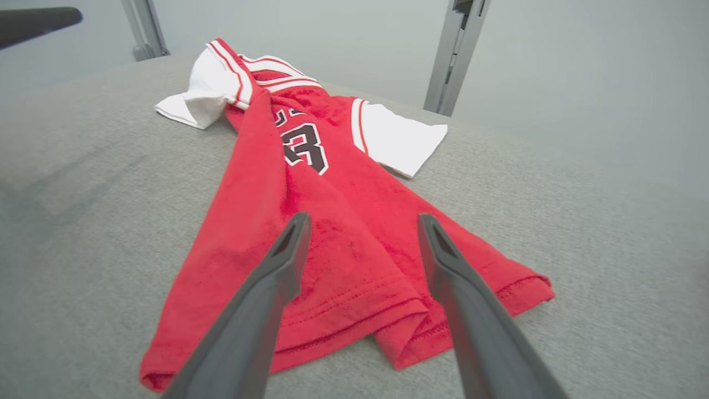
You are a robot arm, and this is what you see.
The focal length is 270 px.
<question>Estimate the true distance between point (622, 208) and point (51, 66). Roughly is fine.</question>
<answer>131 cm</answer>
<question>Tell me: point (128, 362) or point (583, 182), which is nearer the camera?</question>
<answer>point (128, 362)</answer>
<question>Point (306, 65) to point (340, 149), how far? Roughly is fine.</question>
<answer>65 cm</answer>
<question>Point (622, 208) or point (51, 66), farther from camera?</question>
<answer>point (51, 66)</answer>
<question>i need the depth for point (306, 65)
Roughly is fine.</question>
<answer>79 cm</answer>
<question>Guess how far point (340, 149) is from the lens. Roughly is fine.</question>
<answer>26 cm</answer>
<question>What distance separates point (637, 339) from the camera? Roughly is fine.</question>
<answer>17 cm</answer>
